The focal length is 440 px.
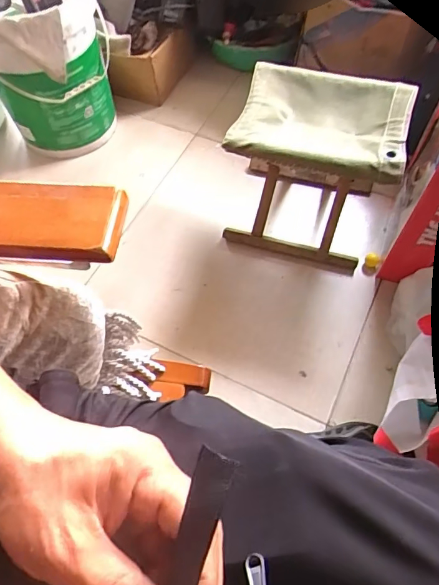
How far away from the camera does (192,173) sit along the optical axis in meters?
1.17

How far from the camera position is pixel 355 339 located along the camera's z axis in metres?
0.90

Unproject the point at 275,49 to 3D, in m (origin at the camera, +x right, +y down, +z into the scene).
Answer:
(0.161, -0.694, 1.255)

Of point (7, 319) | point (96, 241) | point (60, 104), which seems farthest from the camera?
point (60, 104)

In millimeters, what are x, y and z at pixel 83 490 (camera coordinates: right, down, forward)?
(-68, 99, 219)

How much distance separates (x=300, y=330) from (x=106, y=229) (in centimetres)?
63.4

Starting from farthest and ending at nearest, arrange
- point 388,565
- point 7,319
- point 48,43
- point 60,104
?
point 60,104 → point 48,43 → point 7,319 → point 388,565

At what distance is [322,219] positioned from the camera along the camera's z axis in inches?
42.52

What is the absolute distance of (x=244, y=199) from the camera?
112.7 centimetres

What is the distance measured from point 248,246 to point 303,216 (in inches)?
7.23

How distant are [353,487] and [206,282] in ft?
2.32

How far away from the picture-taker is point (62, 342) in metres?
0.44

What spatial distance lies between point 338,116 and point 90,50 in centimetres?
59.4

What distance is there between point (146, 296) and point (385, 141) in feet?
1.83

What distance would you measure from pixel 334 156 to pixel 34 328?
1.932 ft

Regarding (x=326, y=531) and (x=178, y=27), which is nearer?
(x=326, y=531)

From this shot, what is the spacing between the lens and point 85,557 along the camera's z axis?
0.683 feet

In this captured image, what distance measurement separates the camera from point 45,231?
13.82 inches

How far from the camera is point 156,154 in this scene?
1.14m

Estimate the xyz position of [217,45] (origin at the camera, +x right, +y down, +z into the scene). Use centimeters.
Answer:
(-0.4, -71.1, 126.2)

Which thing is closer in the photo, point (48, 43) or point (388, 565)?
point (388, 565)

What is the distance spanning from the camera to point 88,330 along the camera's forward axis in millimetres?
449

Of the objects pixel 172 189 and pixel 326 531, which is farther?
pixel 172 189
